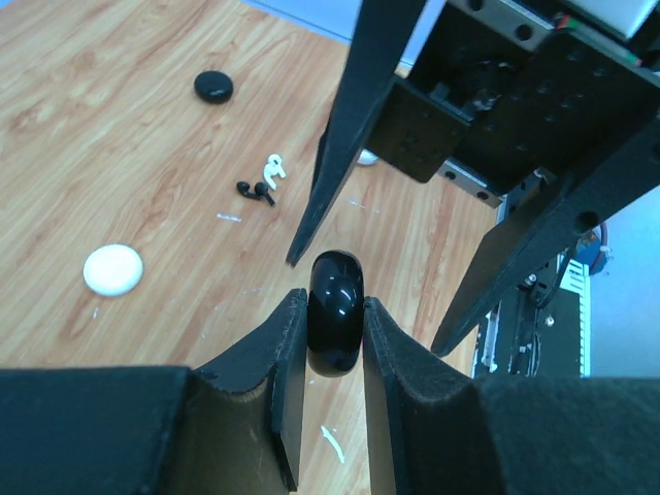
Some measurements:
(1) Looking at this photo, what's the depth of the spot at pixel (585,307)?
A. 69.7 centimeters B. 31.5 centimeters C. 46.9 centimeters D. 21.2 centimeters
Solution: C.
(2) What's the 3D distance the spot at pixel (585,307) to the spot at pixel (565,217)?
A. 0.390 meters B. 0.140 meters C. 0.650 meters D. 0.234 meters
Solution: A.
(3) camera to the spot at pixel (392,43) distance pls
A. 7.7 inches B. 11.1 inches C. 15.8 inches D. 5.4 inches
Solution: D.
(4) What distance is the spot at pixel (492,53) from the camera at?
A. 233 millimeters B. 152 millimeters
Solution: B.
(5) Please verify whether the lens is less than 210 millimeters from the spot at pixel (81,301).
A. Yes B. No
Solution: B.
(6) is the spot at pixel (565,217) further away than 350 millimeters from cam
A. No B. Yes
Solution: A.
